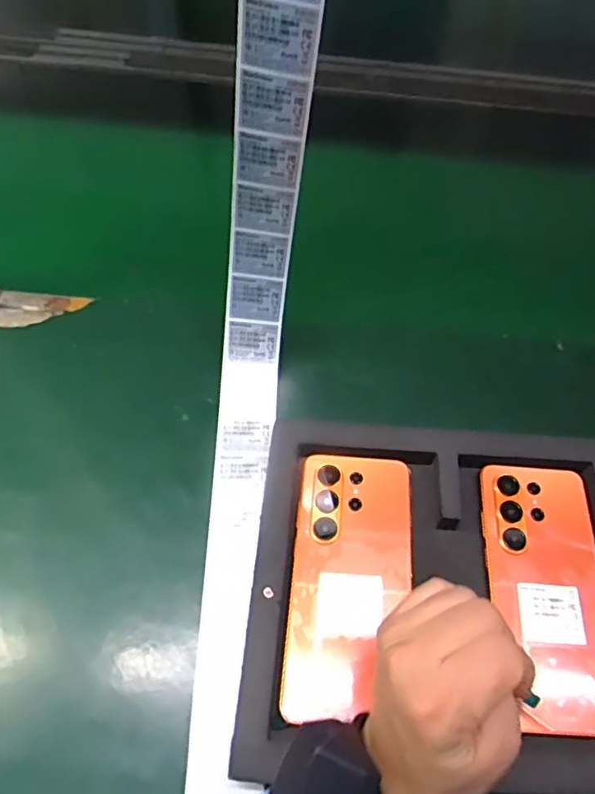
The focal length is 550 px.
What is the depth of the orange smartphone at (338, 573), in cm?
36.1
